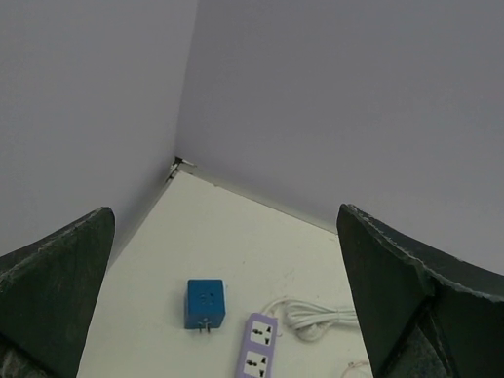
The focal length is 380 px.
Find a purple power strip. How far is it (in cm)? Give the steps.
Pixel: (259, 331)
Edges: (241, 344), (273, 350)
Span in pixels = √((273 - 241)² + (350 - 344)²) = 33 px
Actual span ≈ 5.1 cm
Depth = focal length · actual span / span in pixels = 380 · 5.1 / 33 = 58.7 cm
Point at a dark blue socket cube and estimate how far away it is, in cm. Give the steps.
Pixel: (206, 312)
Edges: (204, 280), (204, 328)
Span in pixels = 328 - 280 = 48 px
Actual span ≈ 7.8 cm
Depth = focal length · actual span / span in pixels = 380 · 7.8 / 48 = 61.8 cm
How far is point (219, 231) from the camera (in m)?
0.775
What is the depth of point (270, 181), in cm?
86.9
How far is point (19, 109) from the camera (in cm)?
35.4
